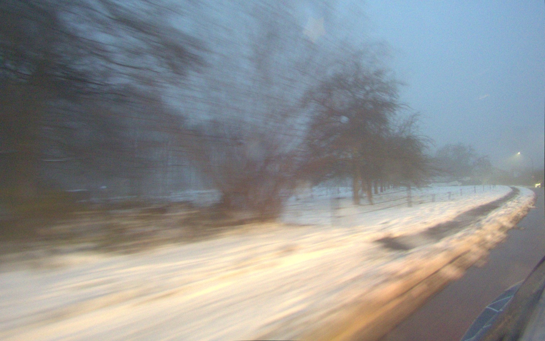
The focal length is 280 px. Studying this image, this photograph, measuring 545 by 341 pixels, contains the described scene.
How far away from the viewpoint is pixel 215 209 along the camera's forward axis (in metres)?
6.26

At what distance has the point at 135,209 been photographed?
604 cm

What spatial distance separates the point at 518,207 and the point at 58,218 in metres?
13.8

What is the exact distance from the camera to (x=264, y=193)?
6.15m

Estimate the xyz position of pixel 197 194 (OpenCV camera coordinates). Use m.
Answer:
(-1.56, 0.57, 6.18)

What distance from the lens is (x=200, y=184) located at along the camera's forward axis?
4.64 meters

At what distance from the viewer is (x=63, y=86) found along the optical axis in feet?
17.3

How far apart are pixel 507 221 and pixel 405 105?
751cm

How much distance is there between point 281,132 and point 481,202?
34.9ft

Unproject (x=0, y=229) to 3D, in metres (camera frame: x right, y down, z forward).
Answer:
(-4.01, 0.89, 4.22)

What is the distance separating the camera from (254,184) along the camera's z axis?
6.36 metres

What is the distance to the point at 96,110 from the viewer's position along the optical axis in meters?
3.72

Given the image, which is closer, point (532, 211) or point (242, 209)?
point (242, 209)

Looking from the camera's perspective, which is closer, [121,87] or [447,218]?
[121,87]

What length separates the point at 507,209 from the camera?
31.1 feet

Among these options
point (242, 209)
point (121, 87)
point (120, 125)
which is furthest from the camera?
point (242, 209)

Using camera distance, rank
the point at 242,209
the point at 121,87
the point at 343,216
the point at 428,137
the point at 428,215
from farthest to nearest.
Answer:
1. the point at 428,137
2. the point at 343,216
3. the point at 428,215
4. the point at 242,209
5. the point at 121,87

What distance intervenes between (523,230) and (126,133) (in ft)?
30.3

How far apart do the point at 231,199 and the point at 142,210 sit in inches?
74.9

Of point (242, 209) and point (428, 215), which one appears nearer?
point (242, 209)

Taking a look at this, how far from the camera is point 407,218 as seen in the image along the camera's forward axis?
8.17 meters

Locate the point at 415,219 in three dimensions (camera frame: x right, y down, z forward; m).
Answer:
(4.19, 1.43, 8.06)

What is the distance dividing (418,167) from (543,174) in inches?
2962
